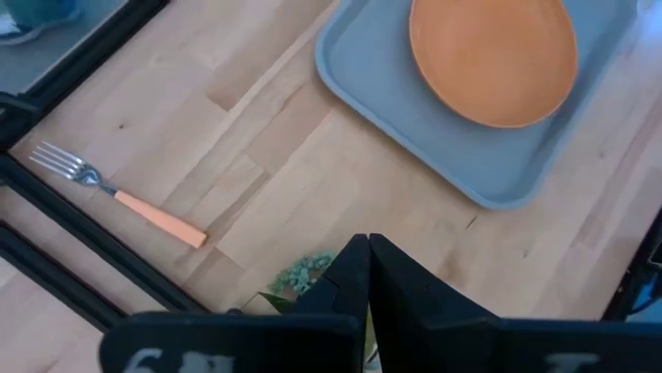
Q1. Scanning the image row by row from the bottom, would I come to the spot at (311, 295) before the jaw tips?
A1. Yes.

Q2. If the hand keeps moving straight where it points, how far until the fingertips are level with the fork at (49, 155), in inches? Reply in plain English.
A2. Depth-wise, along the approach, the fork at (49, 155) lies in front of the fingers by 10.3 inches.

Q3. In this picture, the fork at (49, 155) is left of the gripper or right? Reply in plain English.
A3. The side of the gripper that the fork at (49, 155) is on is the left.

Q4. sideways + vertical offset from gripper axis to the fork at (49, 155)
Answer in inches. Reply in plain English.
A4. The in-plane displacement from the gripper axis to the fork at (49, 155) amounts to 12.9 inches to the left and 1.4 inches down.

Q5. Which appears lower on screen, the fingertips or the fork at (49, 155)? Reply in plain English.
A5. The fingertips are lower in the photo.

